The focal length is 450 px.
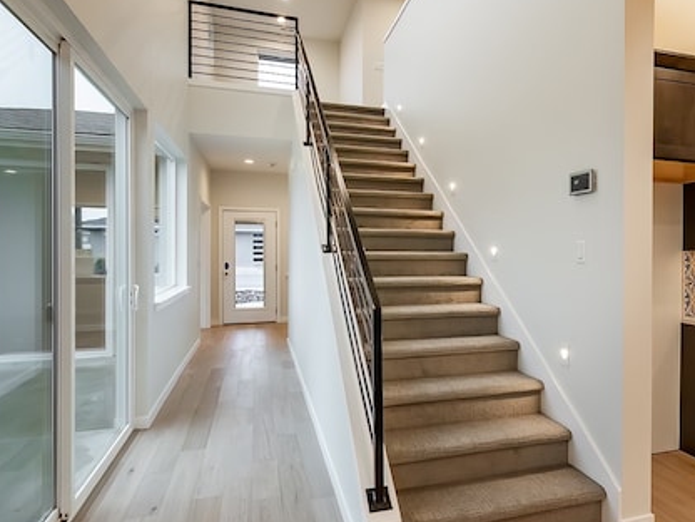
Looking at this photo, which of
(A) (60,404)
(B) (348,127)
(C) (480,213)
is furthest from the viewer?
(B) (348,127)

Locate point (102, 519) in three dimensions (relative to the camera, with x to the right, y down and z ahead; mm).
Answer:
(-1201, 1295, 2512)

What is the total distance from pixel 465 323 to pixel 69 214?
2.36m

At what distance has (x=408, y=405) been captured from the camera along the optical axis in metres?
2.50

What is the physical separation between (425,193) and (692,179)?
7.53 ft

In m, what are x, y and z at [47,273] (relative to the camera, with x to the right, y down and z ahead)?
(-1.34, 0.05, 2.30)

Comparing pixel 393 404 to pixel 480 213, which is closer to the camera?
pixel 393 404

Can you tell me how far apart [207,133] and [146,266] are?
8.01ft

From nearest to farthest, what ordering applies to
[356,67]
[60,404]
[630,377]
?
[630,377] → [60,404] → [356,67]

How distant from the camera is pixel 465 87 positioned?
3.71m

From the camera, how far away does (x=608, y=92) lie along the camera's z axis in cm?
205

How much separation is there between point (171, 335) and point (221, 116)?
2586 mm

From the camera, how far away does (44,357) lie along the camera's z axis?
90.6 inches

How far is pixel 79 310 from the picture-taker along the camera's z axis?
272 cm

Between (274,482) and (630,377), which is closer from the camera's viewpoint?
(630,377)

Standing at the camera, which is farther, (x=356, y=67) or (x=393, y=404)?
(x=356, y=67)

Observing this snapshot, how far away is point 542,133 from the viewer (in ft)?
8.61

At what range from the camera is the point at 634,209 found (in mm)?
1959

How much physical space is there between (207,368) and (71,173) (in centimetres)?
347

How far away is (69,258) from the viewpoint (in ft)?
7.82

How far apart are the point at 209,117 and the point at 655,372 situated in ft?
16.9

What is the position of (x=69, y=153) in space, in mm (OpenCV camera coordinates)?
(-1308, -521, 2392)

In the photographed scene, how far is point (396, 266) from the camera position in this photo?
3.57 meters
